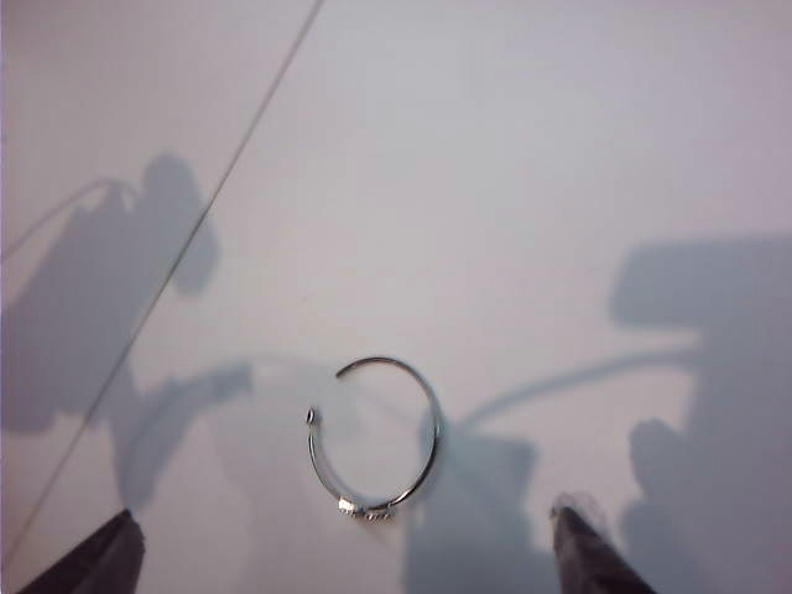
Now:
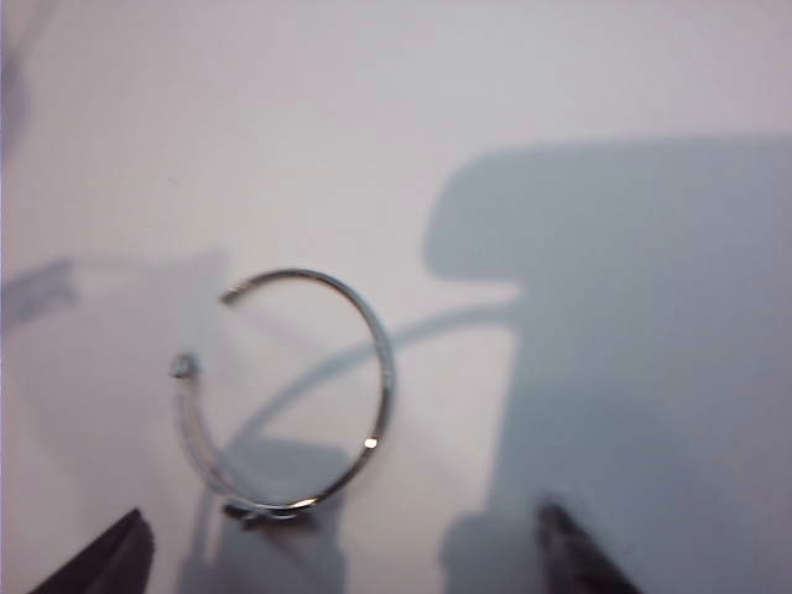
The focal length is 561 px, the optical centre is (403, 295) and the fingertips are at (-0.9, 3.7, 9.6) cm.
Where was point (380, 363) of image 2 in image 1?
[433, 417]
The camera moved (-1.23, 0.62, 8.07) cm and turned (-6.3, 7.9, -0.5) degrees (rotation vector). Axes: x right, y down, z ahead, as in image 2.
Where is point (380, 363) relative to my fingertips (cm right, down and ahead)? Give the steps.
In image 1: (433, 417)
Lens distortion: small
Corrected for the turn = (433, 417) rotated by (6.3, -7.9, 0.5) degrees = (355, 354)
Shift in x = 355 - 380 = -25 px
Pixels from centre = 355 - 403 = -48 px
Depth = (focal length * move right - pixels from centre * move ahead) / shift = (561 * (-1.23) - (-48) * 8.07) / (-25) = (-690.03 - (-387.36)) / (-25) = -302.67 / (-25) = 12.1 cm
Right of the camera = (x - centre x) * depth / focal length = (380 - 403) * 12.1 / 561 = -0.5 cm
Down from the camera = (y - centre y) * depth / focal length = (363 - 295) * 12.1 / 561 = 1.5 cm
Offset = (right, down, depth) - fingertips = (-0.5, 1.5, 12.1) - (-0.9, 3.7, 9.6) = (0.4, -2.2, 2.5) cm
Is that point where the fingertips would close? no
